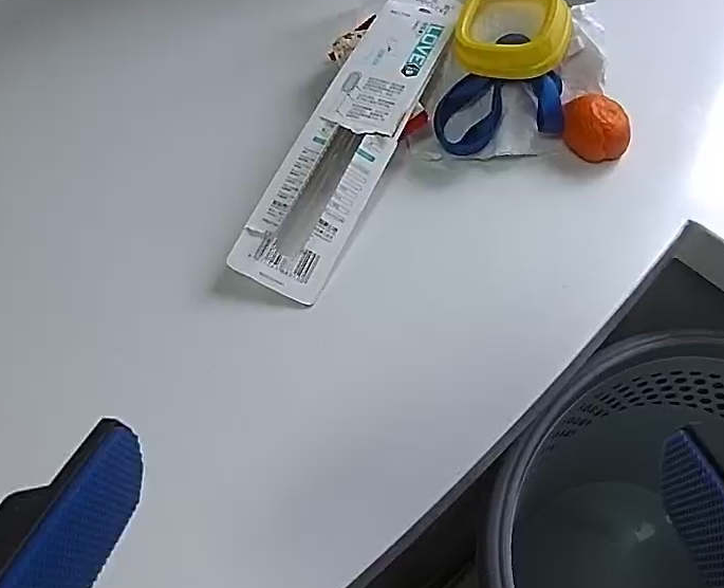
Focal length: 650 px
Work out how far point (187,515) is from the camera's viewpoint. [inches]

11.3

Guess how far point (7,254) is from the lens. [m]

0.383

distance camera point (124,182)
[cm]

40.6

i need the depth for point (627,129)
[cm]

36.6

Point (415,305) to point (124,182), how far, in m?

0.214

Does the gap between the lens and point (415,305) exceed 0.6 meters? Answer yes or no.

no

